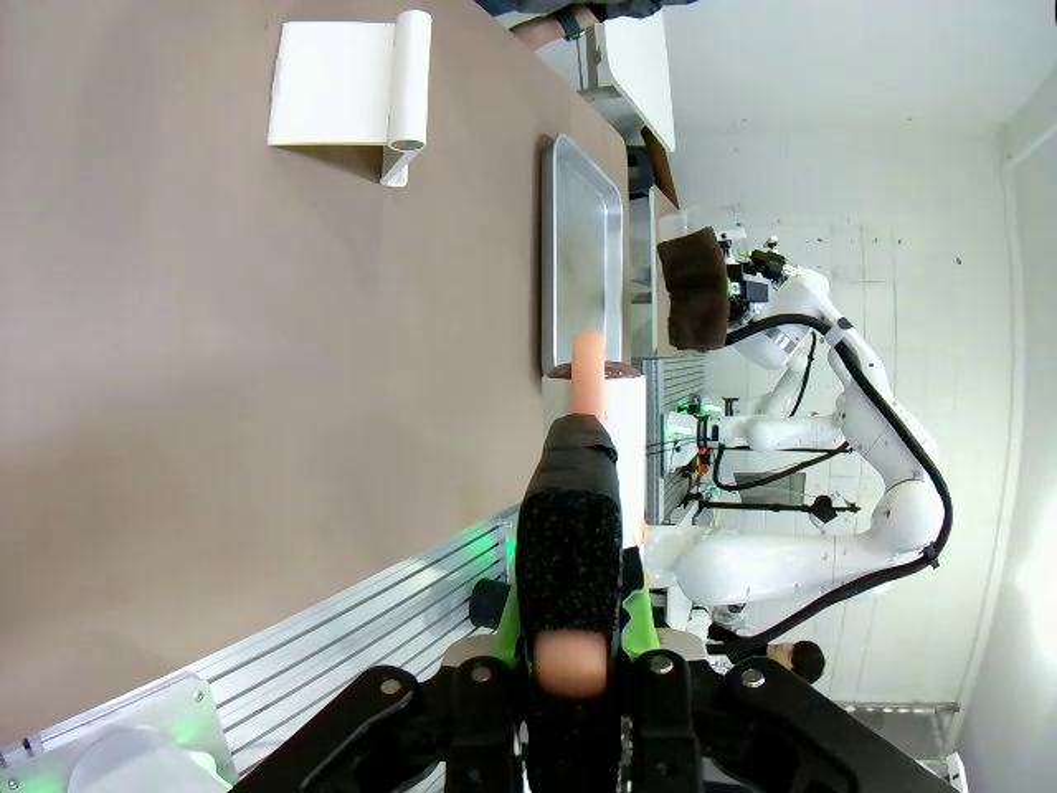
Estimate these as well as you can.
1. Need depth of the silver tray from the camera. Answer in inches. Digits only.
35.1
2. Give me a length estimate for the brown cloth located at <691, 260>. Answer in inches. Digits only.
5.9
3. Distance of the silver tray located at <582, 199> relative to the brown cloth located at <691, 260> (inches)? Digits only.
9.5
